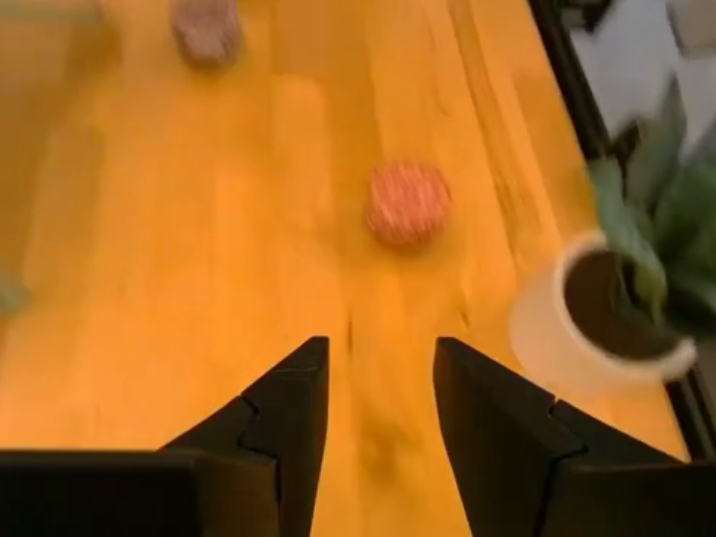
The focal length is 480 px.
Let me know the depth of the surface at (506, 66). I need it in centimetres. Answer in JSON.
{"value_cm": 50.3}
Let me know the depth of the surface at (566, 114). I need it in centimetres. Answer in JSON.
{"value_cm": 48.6}
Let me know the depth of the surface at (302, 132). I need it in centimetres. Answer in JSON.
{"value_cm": 43.1}
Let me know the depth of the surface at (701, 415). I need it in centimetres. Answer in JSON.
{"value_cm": 37.1}
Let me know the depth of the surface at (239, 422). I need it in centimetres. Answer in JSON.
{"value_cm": 6.5}
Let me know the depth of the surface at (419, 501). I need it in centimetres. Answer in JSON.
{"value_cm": 31.5}
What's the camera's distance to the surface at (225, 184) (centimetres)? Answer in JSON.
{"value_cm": 39.7}
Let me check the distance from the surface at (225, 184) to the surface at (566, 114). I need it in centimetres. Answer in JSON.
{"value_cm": 33.7}
